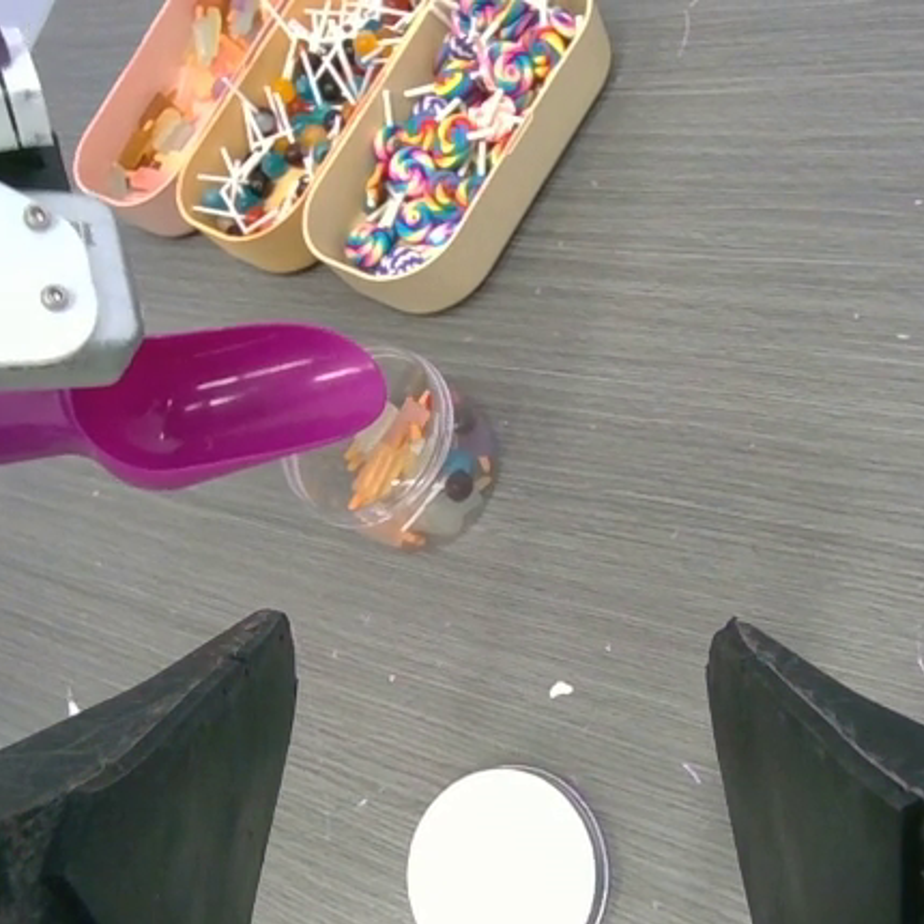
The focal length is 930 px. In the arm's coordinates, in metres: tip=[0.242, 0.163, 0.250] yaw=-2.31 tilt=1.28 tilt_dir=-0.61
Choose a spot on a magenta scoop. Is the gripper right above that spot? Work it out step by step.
Magenta scoop: at (241, 396)
Where the gripper would land: (752, 785)
Error right in the picture ~ -0.171 m
Error up in the picture ~ 0.149 m
Picture right, in the arm's axes = (cos(yaw), sin(yaw)) = (cos(-2.31), sin(-2.31)) = (-0.674, -0.739)
Picture up, in the arm's axes = (-sin(yaw), cos(yaw)) = (0.739, -0.674)
Move = error right * picture right + error up * picture up = -0.171 * (-0.674, -0.739) + 0.149 * (0.739, -0.674) = (0.225, 0.026) m
Goal = tip + move = (0.242, 0.163) + (0.225, 0.026) = (0.467, 0.189) m
Length of the move = sqrt(0.225**2 + 0.026**2) = 0.226 m
Lined up (within 0.02 m)? 0.226 >= 0.02, so no
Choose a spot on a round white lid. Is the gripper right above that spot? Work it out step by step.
Round white lid: at (506, 858)
Where the gripper would land: (752, 785)
Error right in the picture ~ -0.097 m
Error up in the picture ~ -0.025 m
Picture right, in the arm's axes = (cos(yaw), sin(yaw)) = (cos(-2.31), sin(-2.31)) = (-0.674, -0.739)
Picture up, in the arm's axes = (-sin(yaw), cos(yaw)) = (0.739, -0.674)
Move = error right * picture right + error up * picture up = -0.097 * (-0.674, -0.739) + (-0.025) * (0.739, -0.674) = (0.047, 0.089) m
Goal = tip + move = (0.242, 0.163) + (0.047, 0.089) = (0.289, 0.252) m
Length of the move = sqrt(0.047**2 + 0.089**2) = 0.101 m
Lined up (within 0.02 m)? 0.101 >= 0.02, so no
